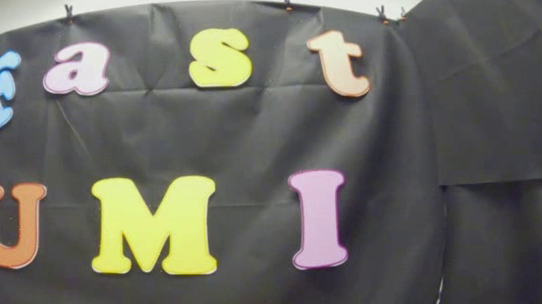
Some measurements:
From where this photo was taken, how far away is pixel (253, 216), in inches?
about 31.2 in
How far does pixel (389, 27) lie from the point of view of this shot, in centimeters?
about 103.2 cm
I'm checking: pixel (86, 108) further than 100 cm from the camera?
no
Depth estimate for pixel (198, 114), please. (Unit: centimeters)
about 84.0 cm
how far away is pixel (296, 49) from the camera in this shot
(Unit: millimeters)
about 960 mm
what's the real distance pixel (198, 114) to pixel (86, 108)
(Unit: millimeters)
about 342 mm
